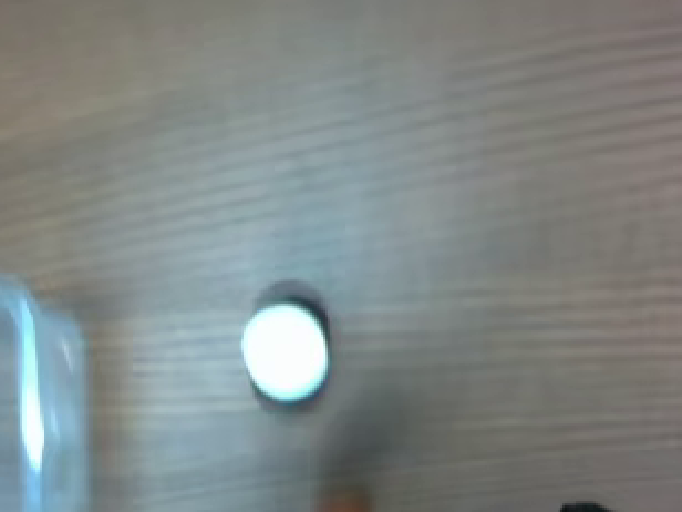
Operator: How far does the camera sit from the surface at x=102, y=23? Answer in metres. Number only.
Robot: 0.390
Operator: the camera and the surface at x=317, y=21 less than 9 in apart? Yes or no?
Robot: No
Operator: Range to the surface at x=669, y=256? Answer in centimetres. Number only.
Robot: 38.3
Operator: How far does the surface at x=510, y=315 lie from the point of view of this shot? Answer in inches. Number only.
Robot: 14.8
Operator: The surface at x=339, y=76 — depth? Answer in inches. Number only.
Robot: 15.4
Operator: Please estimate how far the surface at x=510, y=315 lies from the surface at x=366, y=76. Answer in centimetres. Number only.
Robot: 14.3
